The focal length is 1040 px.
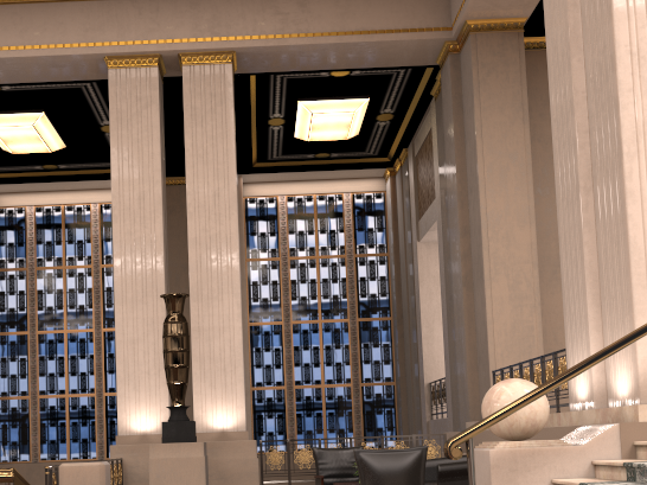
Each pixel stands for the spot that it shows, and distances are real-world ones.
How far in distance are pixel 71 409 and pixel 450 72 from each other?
1079 cm

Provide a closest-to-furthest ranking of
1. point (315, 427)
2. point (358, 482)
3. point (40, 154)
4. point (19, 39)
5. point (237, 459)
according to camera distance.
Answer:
point (358, 482) → point (237, 459) → point (19, 39) → point (40, 154) → point (315, 427)

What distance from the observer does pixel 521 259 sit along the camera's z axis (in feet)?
45.2

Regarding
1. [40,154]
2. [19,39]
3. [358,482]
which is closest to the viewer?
[358,482]

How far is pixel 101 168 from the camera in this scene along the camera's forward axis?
20902 millimetres

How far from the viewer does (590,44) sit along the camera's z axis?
28.9ft

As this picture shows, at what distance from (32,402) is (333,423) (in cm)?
621

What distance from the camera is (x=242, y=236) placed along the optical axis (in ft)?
69.7

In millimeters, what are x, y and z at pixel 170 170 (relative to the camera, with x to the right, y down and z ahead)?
(-3036, -1420, 20699)

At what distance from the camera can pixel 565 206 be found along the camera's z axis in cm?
949

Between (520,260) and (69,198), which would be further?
(69,198)

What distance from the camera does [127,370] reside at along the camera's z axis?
13.9 metres

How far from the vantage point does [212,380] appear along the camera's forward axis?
13946mm

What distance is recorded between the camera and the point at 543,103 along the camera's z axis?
1495 cm

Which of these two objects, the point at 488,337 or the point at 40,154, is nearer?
the point at 488,337

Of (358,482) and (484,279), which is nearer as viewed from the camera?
(358,482)

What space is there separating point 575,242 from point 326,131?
981cm

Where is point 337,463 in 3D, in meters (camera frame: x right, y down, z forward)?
(0.17, 2.74, 12.83)

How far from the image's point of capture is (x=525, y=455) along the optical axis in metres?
7.58

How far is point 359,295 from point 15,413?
7.50 m

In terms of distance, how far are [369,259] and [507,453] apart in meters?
14.4

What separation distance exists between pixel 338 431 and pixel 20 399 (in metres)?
6.57

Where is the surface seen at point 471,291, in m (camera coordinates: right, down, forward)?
(1.99, 0.67, 14.38)
